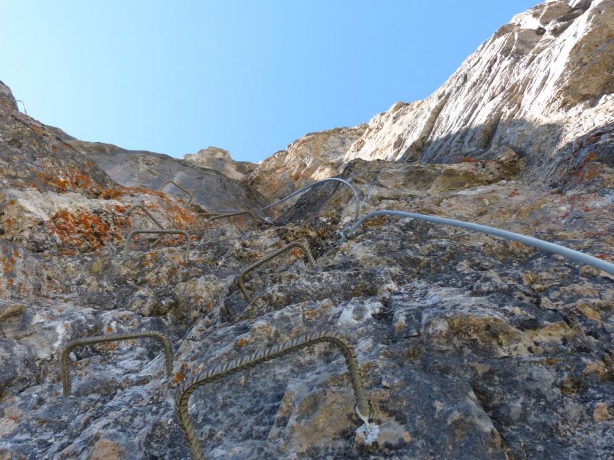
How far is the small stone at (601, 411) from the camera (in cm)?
188.8
